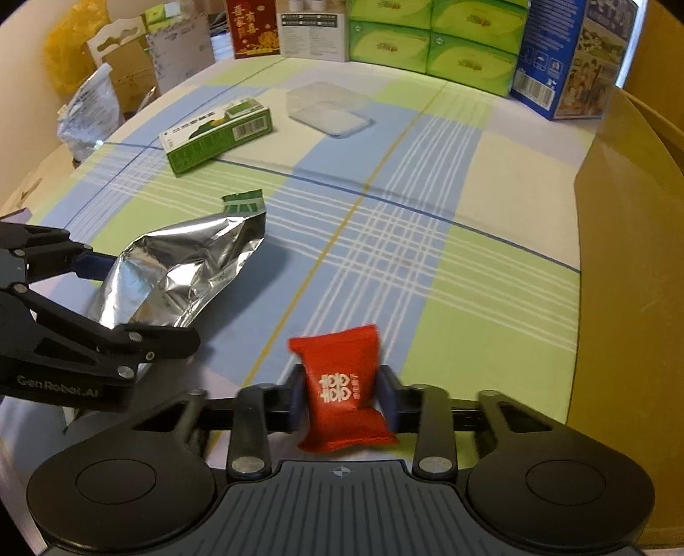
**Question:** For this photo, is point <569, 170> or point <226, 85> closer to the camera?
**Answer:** point <569, 170>

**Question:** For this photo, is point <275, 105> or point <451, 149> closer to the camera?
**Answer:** point <451, 149>

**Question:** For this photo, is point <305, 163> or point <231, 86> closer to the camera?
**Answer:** point <305, 163>

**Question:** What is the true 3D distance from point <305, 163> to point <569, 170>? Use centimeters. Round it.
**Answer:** 30 cm

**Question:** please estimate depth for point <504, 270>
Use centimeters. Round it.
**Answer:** 21 cm

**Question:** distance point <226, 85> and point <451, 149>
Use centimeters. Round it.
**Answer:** 36 cm

